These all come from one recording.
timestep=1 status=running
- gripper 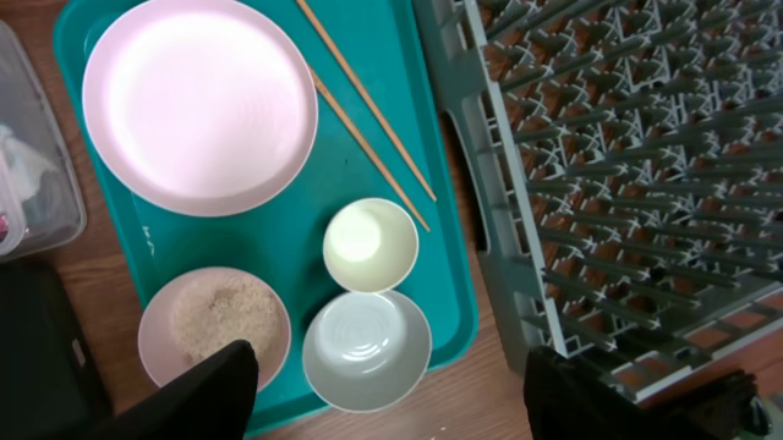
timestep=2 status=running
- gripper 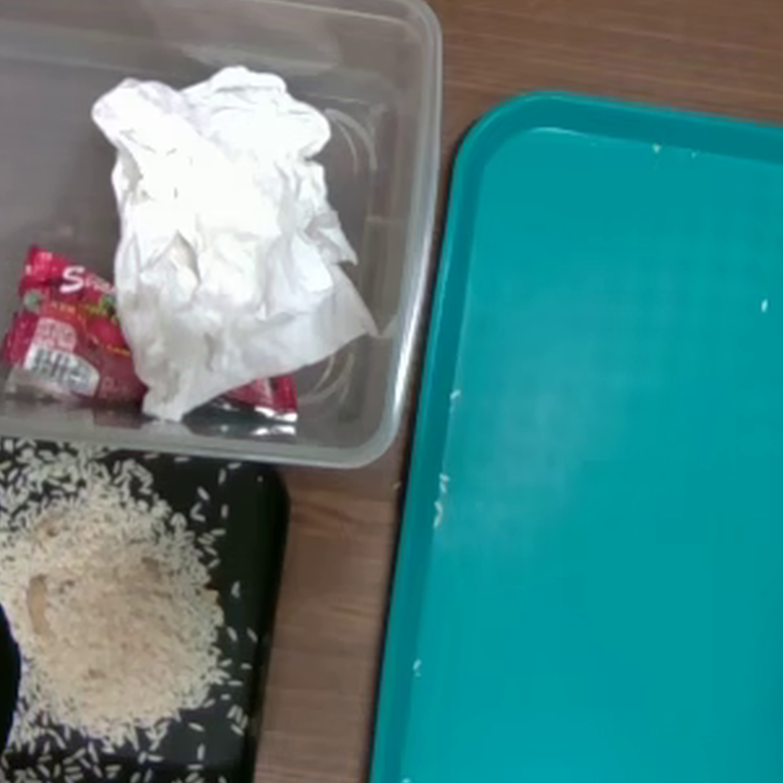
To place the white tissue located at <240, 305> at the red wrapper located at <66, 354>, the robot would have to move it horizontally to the left in the image.
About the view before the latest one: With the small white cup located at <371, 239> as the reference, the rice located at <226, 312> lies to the left in the picture.
